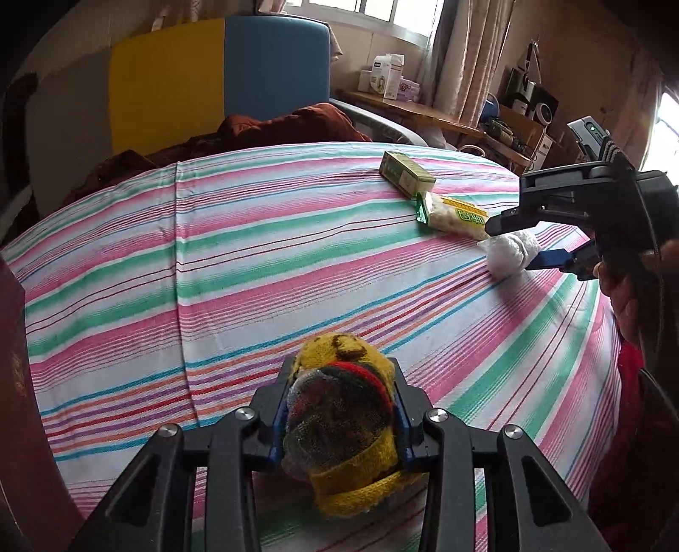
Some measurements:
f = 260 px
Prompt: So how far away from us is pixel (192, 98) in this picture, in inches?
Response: 20.6

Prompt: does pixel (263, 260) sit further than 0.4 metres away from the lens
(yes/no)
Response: no

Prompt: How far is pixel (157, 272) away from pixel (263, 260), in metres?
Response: 0.079

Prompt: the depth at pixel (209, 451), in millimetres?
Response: 61

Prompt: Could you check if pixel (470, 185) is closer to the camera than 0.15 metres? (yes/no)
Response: no

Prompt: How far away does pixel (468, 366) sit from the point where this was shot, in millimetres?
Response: 142

